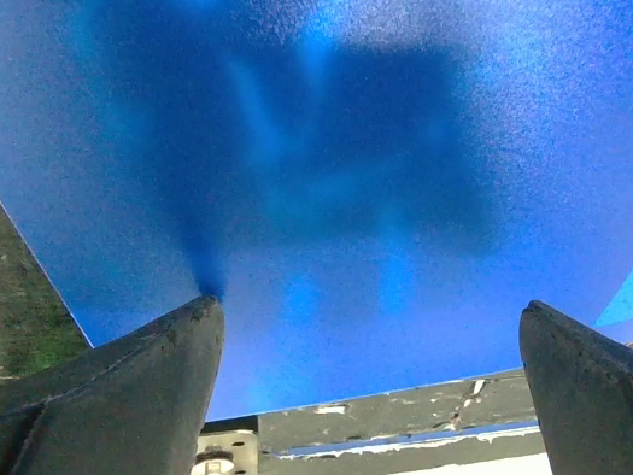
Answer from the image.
From the camera's point of view, is pixel (107, 369) or pixel (93, 84) farther away?

pixel (93, 84)

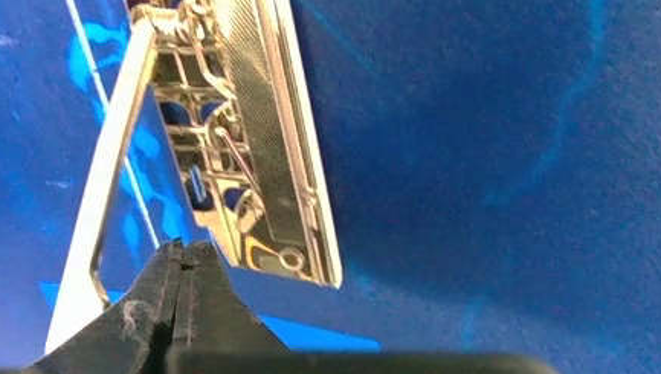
From the camera's point of view, is pixel (78, 193) or pixel (443, 119) farther away?

pixel (78, 193)

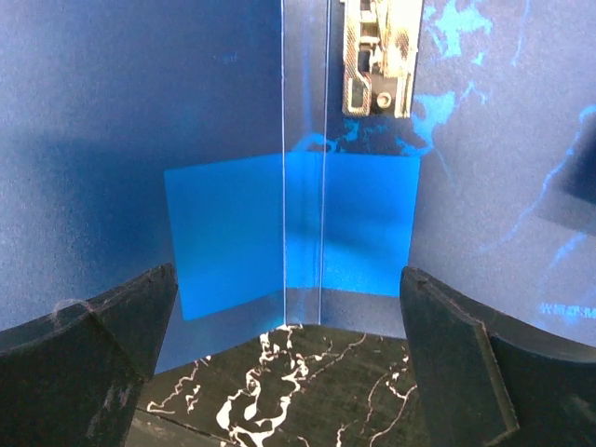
From the camera's point of view, is pixel (327, 231) or pixel (199, 364) farther away?

pixel (199, 364)

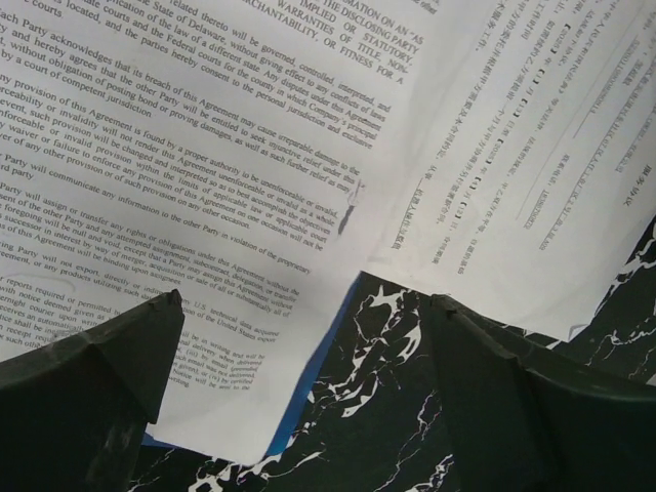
From the camera's point of view, is pixel (168, 79) or pixel (238, 419) farther away?

pixel (238, 419)

